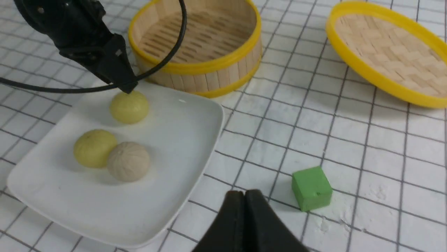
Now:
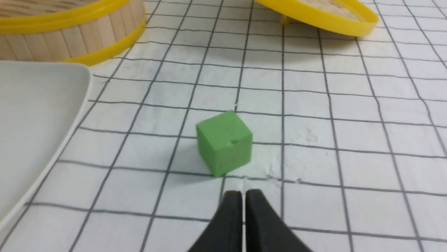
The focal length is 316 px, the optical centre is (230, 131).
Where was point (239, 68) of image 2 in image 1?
[332, 115]
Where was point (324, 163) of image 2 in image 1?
[387, 220]
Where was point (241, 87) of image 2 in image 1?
[330, 135]
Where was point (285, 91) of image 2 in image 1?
[367, 146]
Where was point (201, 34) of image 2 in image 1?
[304, 75]
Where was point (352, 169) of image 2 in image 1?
[407, 229]
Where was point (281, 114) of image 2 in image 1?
[360, 169]
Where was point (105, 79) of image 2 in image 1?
[230, 111]
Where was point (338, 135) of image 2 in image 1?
[404, 198]
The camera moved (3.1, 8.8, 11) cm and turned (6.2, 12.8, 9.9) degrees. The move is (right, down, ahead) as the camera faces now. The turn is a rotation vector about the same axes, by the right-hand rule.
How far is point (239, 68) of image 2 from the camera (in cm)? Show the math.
Match in image 1: (332, 115)
Lens distortion: small
Without the rotation = (332, 115) rotated by (-6.2, -12.8, -9.9) degrees = (257, 139)
Disparity in y = 139 - 68 = 71 px
Pixels from centre = 139 - 131 = 8 px
Depth = (focal length * move down - pixels from centre * move ahead) / disparity = (316 * 8.8 - 8 * 11) / 71 = (2780.8 - 88) / 71 = 2692.8 / 71 = 37.9 cm
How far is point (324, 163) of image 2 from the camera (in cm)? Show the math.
Match in image 1: (387, 220)
Lens distortion: small
Without the rotation = (387, 220) rotated by (-6.2, -12.8, -9.9) degrees = (325, 227)
Disparity in y = 227 - 163 = 64 px
Pixels from centre = 227 - 131 = 96 px
Depth = (focal length * move down - pixels from centre * move ahead) / disparity = (316 * 8.8 - 96 * 11) / 64 = (2780.8 - 1056) / 64 = 1724.8 / 64 = 26.9 cm
